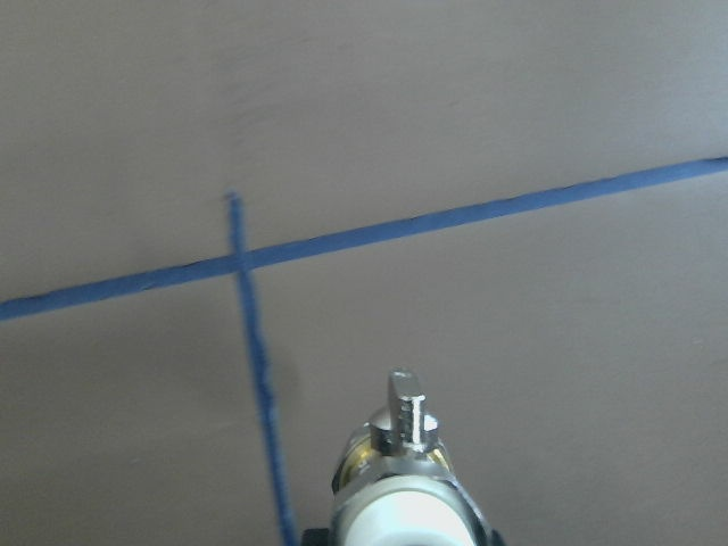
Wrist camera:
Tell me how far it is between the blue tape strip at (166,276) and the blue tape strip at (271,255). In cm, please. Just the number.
5.7
